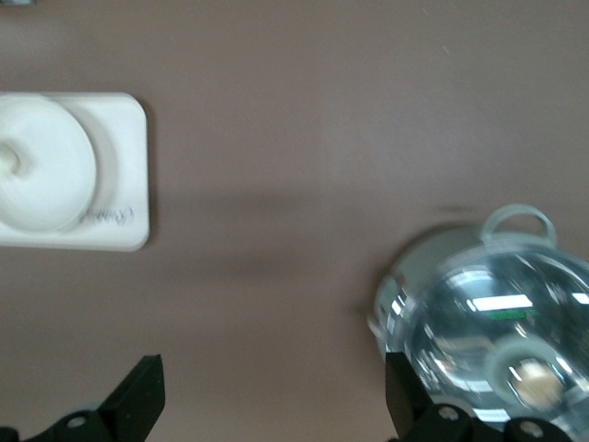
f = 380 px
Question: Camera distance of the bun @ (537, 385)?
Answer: 33.7 centimetres

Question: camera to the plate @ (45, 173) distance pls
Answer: 56.6 centimetres

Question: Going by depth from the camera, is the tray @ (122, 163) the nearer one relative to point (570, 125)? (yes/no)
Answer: no

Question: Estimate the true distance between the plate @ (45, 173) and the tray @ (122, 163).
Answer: 12.6 centimetres

